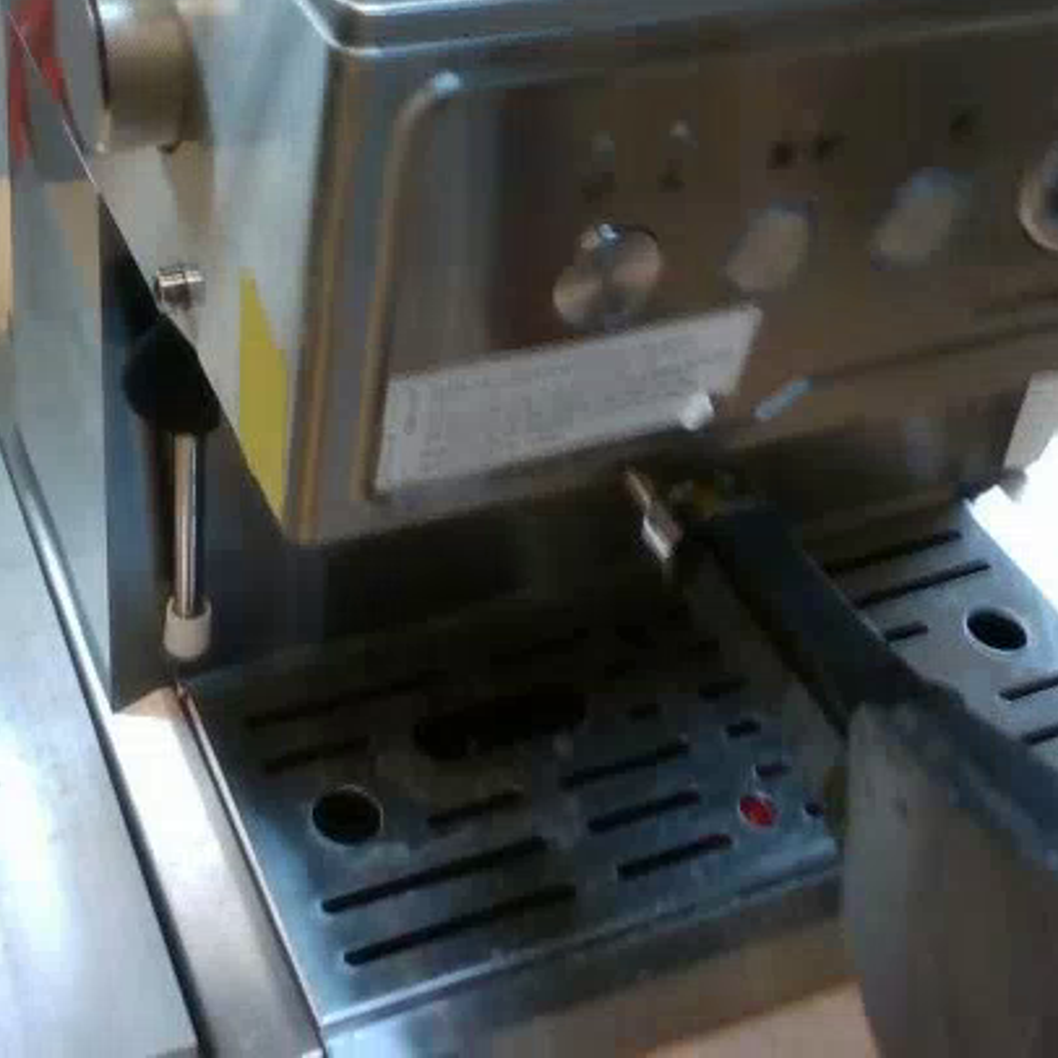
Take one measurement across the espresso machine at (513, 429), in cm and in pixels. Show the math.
Real size ≈ 40.7 cm
Edge pixels: (6, 429), (1054, 429)
Apparent size = 1054 − 6 = 1048 px
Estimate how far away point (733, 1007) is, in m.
0.440
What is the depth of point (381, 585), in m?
0.461
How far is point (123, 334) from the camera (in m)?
0.375
